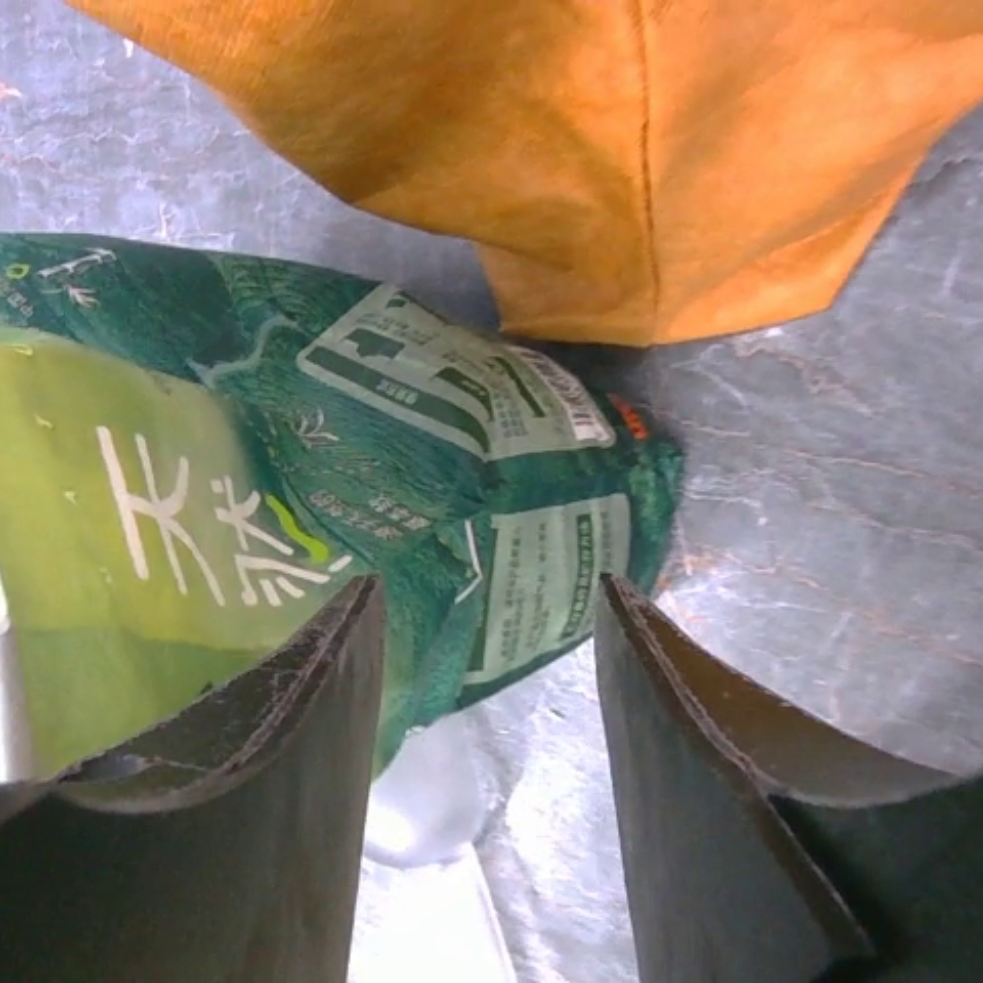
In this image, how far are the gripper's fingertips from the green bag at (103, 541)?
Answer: 6.1 cm
